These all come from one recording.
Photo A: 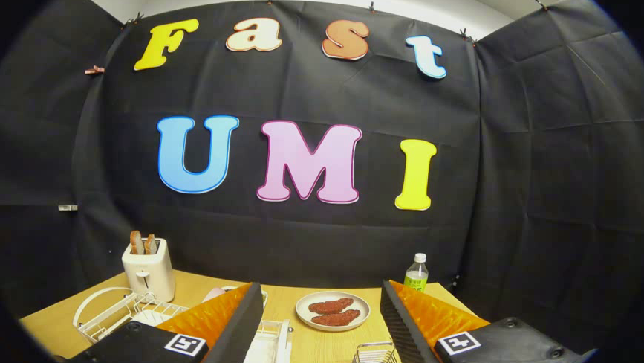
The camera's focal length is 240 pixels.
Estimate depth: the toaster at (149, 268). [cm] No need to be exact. 45
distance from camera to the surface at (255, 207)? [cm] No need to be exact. 76
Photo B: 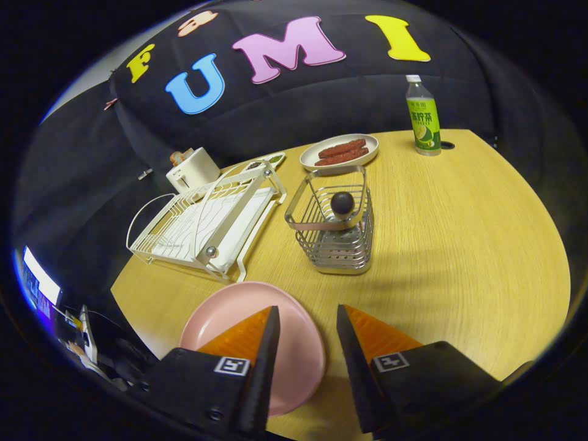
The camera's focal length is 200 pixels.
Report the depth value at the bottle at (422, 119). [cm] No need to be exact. 28
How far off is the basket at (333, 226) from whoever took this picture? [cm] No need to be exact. 17
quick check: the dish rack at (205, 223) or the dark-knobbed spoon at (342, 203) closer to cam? dark-knobbed spoon
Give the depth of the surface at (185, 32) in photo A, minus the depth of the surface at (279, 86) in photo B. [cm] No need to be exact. 18
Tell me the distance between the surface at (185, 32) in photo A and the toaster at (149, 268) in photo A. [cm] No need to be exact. 101
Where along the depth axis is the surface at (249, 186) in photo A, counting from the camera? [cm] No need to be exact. 76
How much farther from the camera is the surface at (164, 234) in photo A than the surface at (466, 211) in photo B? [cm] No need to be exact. 52
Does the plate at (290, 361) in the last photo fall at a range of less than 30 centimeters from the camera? Yes.
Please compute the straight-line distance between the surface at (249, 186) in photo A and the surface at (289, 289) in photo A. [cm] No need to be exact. 39
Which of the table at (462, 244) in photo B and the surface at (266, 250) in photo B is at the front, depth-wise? table at (462, 244) in photo B
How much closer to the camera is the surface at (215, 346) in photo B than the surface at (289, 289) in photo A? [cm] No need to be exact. 61
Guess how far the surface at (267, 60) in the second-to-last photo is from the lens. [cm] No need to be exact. 76
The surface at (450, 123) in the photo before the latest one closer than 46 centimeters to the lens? No.
